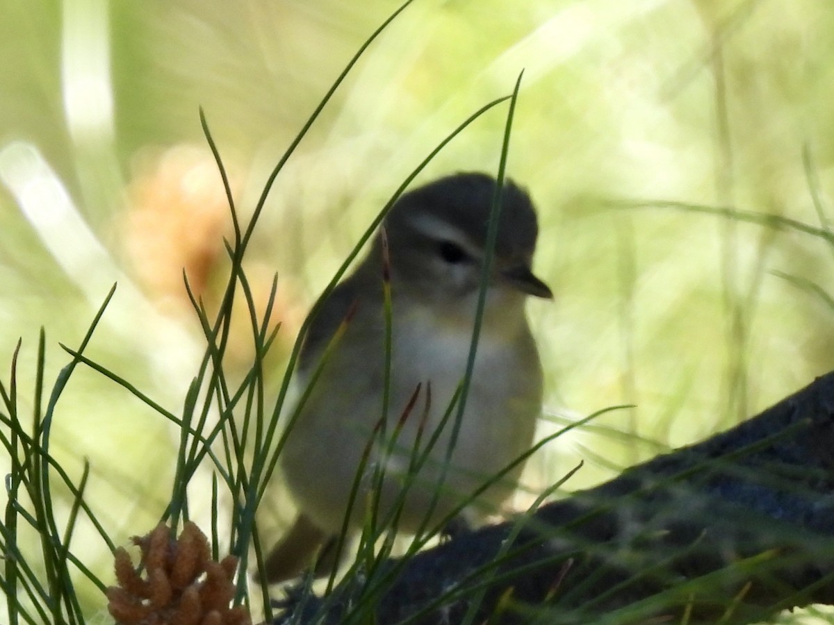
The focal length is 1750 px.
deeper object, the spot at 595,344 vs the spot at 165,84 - The spot at 165,84.
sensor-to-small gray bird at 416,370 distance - 359 millimetres.
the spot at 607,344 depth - 383 millimetres.
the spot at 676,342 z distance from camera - 384 millimetres.
